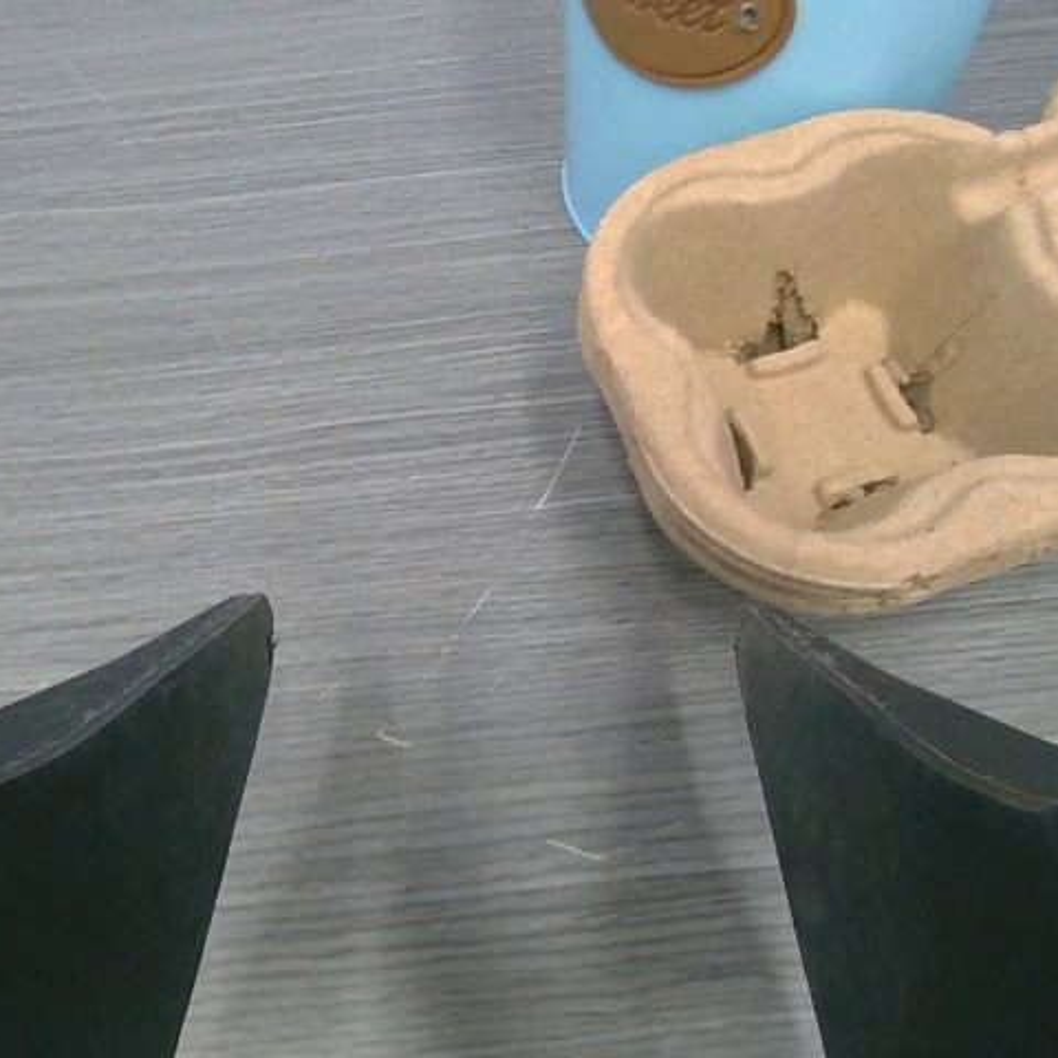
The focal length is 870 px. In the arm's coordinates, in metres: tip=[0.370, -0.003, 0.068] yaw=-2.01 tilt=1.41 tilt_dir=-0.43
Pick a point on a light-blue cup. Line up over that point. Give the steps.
Light-blue cup: at (856, 54)
Where the gripper would land: (514, 727)
Error right in the image ≈ 0.077 m
Error up in the image ≈ 0.118 m
Image right, in the arm's axes = (cos(yaw), sin(yaw)) = (cos(-2.01), sin(-2.01)) = (-0.425, -0.905)
Image up, in the arm's axes = (-sin(yaw), cos(yaw)) = (0.905, -0.425)
Move = error right × image right + error up × image up = 0.077 × (-0.425, -0.905) + 0.118 × (0.905, -0.425) = (0.074, -0.120) m
Goal = tip + move = (0.370, -0.003) + (0.074, -0.120) = (0.444, -0.123) m
Distance to move = √(0.074² + (-0.120)²) = 0.141 m
Lined up before the move (within 0.02 m)? 0.141 ≥ 0.02, so no
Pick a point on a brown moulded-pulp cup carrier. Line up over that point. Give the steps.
Brown moulded-pulp cup carrier: at (900, 351)
Where the gripper would land: (514, 727)
Error right in the image ≈ 0.095 m
Error up in the image ≈ 0.081 m
Image right, in the arm's axes = (cos(yaw), sin(yaw)) = (cos(-2.01), sin(-2.01)) = (-0.425, -0.905)
Image up, in the arm's axes = (-sin(yaw), cos(yaw)) = (0.905, -0.425)
Move = error right × image right + error up × image up = 0.095 × (-0.425, -0.905) + 0.081 × (0.905, -0.425) = (0.033, -0.120) m
Goal = tip + move = (0.370, -0.003) + (0.033, -0.120) = (0.403, -0.123) m
Distance to move = √(0.033² + (-0.120)²) = 0.124 m
Lined up before the move (within 0.02 m)? 0.124 ≥ 0.02, so no
